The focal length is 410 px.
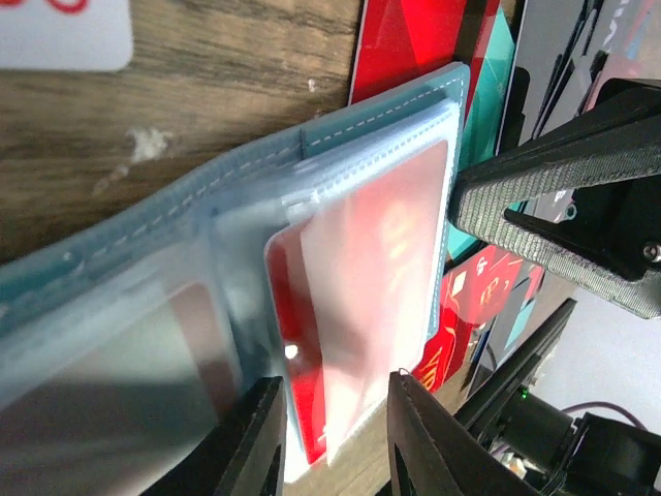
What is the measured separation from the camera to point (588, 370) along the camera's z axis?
684 millimetres

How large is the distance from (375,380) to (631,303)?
0.289 ft

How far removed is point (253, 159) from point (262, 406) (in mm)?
46

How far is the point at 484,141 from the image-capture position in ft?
0.453

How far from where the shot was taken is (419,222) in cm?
10.6

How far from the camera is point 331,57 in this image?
0.252 ft

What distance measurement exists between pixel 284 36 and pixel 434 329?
12.2 centimetres

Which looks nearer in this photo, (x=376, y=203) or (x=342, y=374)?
(x=376, y=203)

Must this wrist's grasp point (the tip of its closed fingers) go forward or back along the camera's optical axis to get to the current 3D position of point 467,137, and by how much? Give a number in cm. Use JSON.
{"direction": "forward", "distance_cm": 3.2}

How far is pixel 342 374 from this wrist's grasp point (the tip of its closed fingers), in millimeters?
12

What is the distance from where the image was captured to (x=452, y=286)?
0.555 ft

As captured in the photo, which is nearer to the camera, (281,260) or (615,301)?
(281,260)

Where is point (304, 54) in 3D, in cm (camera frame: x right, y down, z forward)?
(-0.5, -3.5, 7.2)

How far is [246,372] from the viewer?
0.083 metres

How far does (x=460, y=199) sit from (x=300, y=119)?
6.5 cm

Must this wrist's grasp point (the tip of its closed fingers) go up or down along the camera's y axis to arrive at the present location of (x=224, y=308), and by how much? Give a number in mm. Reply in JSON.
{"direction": "up", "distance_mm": 25}

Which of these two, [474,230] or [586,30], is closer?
[474,230]

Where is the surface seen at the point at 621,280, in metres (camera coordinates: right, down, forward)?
(0.092, 0.009, 0.129)

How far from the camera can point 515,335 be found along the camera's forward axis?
13.62 inches

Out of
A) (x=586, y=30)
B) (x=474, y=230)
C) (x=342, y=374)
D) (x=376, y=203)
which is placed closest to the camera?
(x=376, y=203)

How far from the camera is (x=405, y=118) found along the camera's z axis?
0.091 meters

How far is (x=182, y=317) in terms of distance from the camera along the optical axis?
0.066 m

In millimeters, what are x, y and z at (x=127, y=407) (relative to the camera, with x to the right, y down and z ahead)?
(-34, 26, 66)

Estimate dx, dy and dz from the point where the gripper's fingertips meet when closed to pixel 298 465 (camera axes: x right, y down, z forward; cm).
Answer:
(-1.1, 2.6, 1.8)

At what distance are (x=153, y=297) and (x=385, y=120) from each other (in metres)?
0.059

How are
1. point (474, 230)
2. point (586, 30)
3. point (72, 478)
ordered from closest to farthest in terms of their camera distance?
1. point (72, 478)
2. point (474, 230)
3. point (586, 30)

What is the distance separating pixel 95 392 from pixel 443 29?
10.4cm
